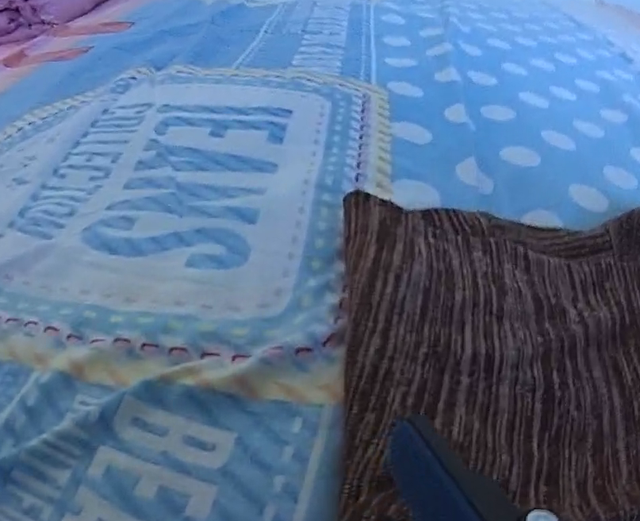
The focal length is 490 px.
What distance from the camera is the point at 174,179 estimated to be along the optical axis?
283 mm

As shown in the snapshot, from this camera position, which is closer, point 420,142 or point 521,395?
point 521,395

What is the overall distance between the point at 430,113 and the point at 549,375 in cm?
23.4

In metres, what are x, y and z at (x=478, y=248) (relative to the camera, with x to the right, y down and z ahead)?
(0.081, -0.007, 0.236)

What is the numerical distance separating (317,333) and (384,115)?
0.678ft

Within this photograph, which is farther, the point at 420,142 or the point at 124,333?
the point at 420,142

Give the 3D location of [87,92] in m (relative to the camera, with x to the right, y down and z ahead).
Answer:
(-0.206, -0.159, 0.391)

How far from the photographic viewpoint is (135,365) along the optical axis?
179 mm

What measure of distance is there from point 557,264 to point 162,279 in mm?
202

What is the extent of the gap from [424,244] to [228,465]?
13.9cm

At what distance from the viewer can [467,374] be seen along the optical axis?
0.176 metres

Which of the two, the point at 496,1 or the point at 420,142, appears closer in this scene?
the point at 420,142

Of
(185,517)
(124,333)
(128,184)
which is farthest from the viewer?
(128,184)

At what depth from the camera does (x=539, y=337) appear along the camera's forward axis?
7.49 inches

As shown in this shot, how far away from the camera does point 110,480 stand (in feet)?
0.463

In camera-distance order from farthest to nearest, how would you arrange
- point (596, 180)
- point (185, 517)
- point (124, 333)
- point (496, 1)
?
point (496, 1) > point (596, 180) > point (124, 333) > point (185, 517)

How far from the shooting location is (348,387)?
17.3 centimetres

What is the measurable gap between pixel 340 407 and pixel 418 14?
0.566m

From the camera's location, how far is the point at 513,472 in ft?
0.489

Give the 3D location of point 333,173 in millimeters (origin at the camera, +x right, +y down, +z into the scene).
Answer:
(9, -51, 286)

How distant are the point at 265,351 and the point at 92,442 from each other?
75mm

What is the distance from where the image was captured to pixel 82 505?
0.133 metres

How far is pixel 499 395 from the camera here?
17.0 centimetres
